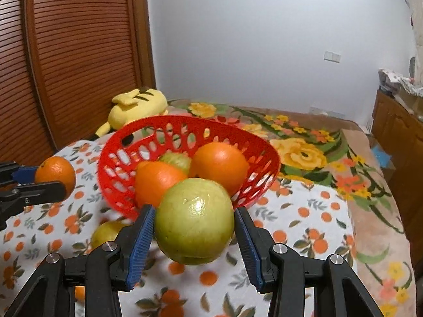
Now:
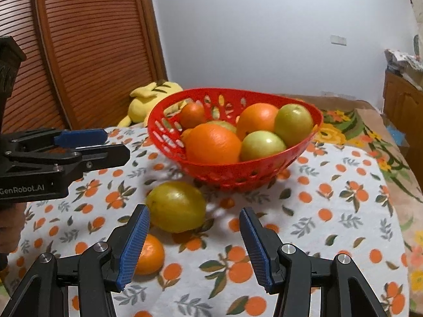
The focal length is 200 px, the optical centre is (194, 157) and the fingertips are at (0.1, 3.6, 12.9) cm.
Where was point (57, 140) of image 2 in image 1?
[13, 176]
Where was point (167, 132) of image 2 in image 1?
[122, 164]
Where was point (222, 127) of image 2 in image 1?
[174, 165]
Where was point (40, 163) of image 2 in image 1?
out of view
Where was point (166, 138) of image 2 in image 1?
[120, 171]
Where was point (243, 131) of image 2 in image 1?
[194, 173]
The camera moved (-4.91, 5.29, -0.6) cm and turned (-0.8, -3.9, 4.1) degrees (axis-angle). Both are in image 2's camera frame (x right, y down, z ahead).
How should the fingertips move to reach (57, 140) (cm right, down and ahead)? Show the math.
Match in image 1: (13, 176)
Lens distortion: too large to triangulate
Estimated depth ≈ 17.2 cm
Right of the camera ≈ -14.4 cm
Down from the camera ≈ -1.8 cm
From the fingertips = (right, down, depth) - fingertips = (-14.4, -1.8, 17.2) - (0.1, 3.6, 12.9) = (-14.5, -5.4, 4.3) cm
Between the fingers? no
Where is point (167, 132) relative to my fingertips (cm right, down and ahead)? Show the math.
Match in image 1: (122, 164)
Lens distortion: small
Without the rotation = (122, 164) rotated by (0.8, 3.9, -4.1) degrees = (138, 166)
Disparity in y = 166 - 132 = 34 px
Pixels from centre = 166 - 157 = 9 px
Depth = (focal length × move down - pixels from centre × move ahead) / disparity = (200 × 5.29 - 9 × (-0.6)) / 34 = (1058 - (-5.4)) / 34 = 1063.4 / 34 = 31.3 cm
Right of the camera = (x - centre x) × depth / focal length = (167 - 194) × 31.3 / 200 = -4.2 cm
Down from the camera = (y - centre y) × depth / focal length = (132 - 157) × 31.3 / 200 = -3.9 cm
From the fingertips = (right, down, depth) - fingertips = (-4.2, -3.9, 31.3) - (0.1, 3.6, 12.9) = (-4.3, -7.5, 18.4) cm
Between the fingers? no
